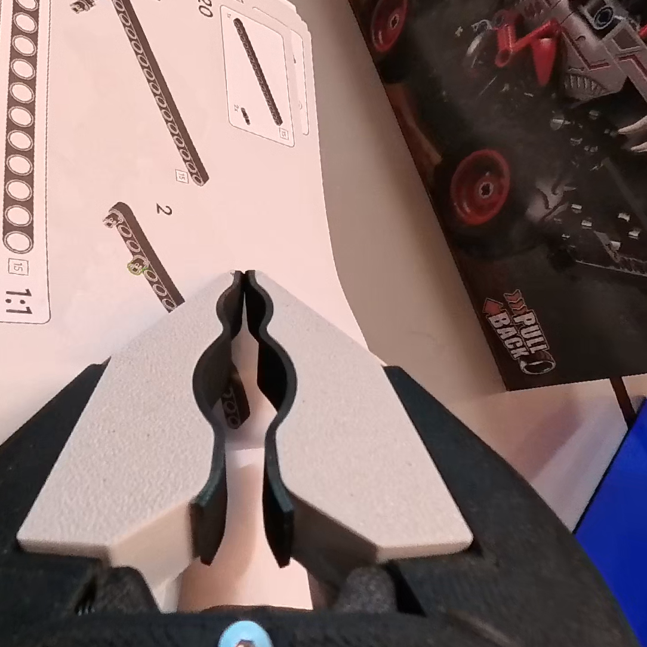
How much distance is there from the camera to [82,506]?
6.3 centimetres

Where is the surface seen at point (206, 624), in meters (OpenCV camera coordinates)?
(-0.013, 0.032, 0.051)

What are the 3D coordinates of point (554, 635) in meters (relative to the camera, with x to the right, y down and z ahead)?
(0.025, 0.035, 0.060)

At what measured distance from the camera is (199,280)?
150 mm

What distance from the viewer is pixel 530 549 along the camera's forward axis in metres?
0.07

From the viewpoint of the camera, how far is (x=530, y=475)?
0.845 feet

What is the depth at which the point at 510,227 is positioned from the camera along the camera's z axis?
0.786 ft

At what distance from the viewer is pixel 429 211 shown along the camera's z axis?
259mm

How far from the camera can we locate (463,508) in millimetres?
73

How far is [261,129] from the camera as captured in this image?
0.19 m

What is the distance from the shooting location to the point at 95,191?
13.2 centimetres
